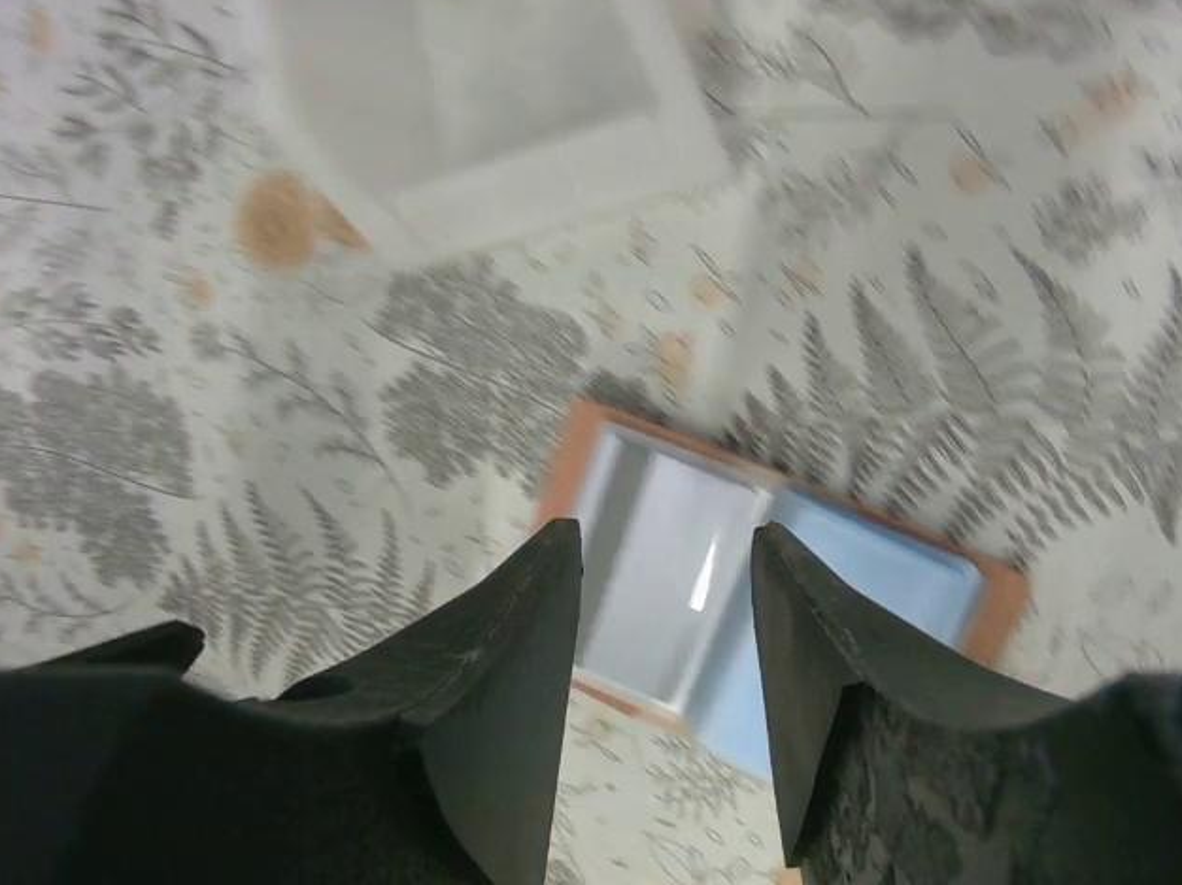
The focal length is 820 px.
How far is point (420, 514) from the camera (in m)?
0.325
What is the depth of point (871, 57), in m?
0.249
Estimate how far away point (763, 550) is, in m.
0.132
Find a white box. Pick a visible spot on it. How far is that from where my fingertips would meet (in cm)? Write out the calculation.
Where the fingertips would meet: pixel (664, 542), depth: about 14.9 cm
White box: pixel (486, 83), depth: about 29.2 cm
Ahead = object depth - fingertip depth = 29.2 - 14.9 = 14.3 cm
Right of the fingertips: about -6.5 cm
Down from the fingertips: about -14.7 cm
Distance = sqrt(ahead^2 + right^2 + down^2) = sqrt(14.3^2 + (-6.5)^2 + (-14.7)^2) = 21.5 cm
